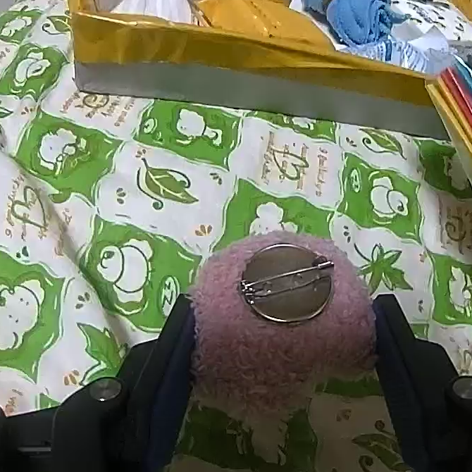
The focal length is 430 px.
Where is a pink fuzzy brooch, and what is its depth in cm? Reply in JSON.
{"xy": [282, 338], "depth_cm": 9.8}
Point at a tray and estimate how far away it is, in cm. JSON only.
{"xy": [219, 56], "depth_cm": 17.8}
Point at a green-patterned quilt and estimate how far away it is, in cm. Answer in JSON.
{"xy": [8, 225], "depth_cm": 13.2}
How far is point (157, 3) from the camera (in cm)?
19.5
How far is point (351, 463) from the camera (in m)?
0.12
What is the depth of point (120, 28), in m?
0.16
